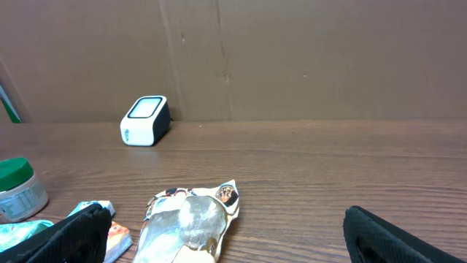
[request] If you were moving the jar instead, would you move it right or left, as the camera sees it, to put it dead centre?
[reply] Right.
[request] After a 90-degree counterclockwise rotation of the image, is the jar positioned below or above the packet at pixel (x=190, y=212)?
[reply] Below.
